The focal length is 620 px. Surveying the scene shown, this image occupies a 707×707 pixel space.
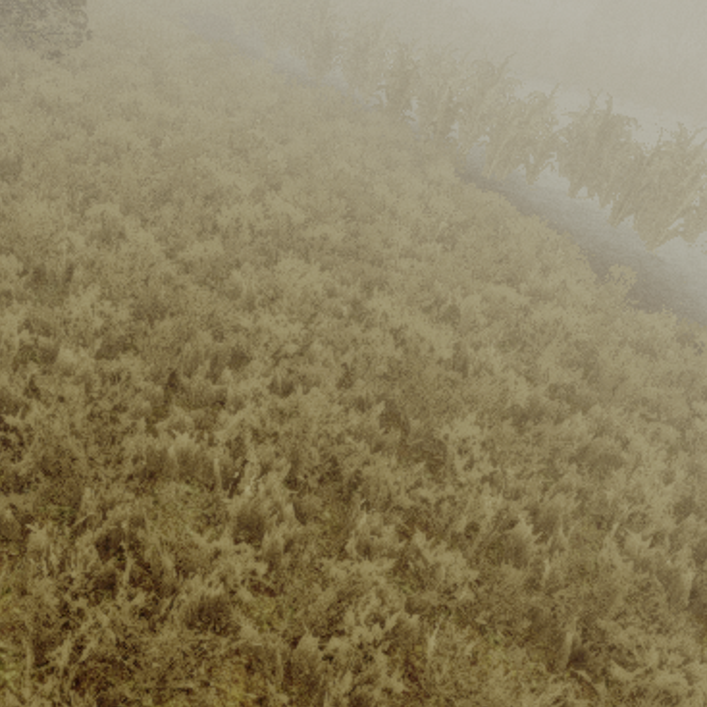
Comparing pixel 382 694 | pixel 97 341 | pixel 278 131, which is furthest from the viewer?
pixel 278 131

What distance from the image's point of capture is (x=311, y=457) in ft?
16.2

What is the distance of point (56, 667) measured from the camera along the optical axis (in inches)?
133

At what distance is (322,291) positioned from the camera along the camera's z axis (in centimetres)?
666

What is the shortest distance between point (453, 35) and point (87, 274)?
2019 centimetres

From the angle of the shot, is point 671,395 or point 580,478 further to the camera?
point 671,395

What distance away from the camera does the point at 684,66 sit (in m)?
24.7

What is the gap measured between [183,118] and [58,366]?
6.64m

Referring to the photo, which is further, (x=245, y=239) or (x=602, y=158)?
(x=602, y=158)

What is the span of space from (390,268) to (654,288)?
15.8 feet

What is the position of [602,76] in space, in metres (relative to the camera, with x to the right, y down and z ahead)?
(9.00, -10.17, 21.98)

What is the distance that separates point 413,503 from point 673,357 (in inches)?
181

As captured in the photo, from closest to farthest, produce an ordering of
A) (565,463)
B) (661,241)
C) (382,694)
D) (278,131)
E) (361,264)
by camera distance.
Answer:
(382,694) → (565,463) → (361,264) → (278,131) → (661,241)

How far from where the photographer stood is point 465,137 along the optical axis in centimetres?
1283

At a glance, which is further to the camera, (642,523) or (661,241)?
(661,241)

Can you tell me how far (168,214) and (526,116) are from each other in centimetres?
781

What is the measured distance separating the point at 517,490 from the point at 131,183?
17.8ft

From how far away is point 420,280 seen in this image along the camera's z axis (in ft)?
25.3

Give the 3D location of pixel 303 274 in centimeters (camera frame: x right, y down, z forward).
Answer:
(-56, -89, 664)

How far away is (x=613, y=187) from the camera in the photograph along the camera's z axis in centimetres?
1222

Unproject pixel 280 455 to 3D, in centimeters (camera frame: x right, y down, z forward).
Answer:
(-57, 73, 479)

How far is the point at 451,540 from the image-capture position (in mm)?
5034

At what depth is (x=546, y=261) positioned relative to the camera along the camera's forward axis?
8911 millimetres
